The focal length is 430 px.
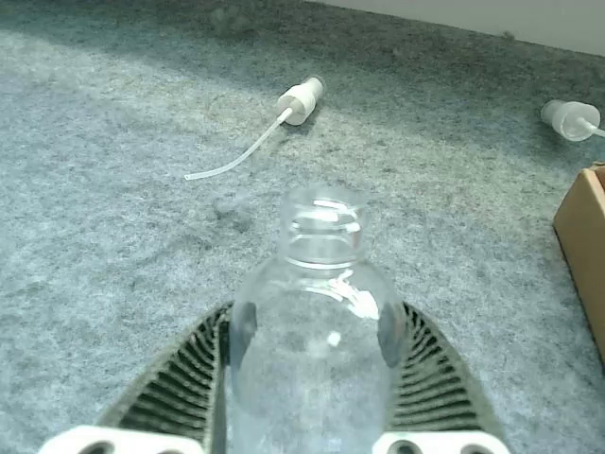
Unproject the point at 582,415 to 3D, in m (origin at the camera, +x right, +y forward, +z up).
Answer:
(0.115, 0.182, -0.081)

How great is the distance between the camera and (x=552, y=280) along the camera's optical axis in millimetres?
225

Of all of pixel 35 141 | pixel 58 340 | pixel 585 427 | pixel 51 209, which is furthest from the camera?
pixel 35 141

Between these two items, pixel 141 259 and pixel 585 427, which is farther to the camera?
pixel 141 259

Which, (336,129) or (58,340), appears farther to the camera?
(336,129)

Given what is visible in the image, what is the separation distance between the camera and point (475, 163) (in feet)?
0.926

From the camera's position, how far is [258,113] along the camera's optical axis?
313mm

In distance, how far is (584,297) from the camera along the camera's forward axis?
8.41 inches

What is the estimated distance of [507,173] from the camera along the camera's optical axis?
0.907 ft

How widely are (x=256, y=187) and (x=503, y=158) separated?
16.5 cm

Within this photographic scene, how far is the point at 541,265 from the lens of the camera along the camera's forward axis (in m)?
0.232

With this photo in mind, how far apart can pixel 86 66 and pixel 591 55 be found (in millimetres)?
425

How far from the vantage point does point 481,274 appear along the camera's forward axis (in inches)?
8.93

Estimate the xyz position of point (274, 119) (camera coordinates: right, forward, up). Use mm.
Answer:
(-28, 309, 78)

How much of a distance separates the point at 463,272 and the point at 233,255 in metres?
0.124

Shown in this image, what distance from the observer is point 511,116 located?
314 mm

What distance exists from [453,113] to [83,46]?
314 mm
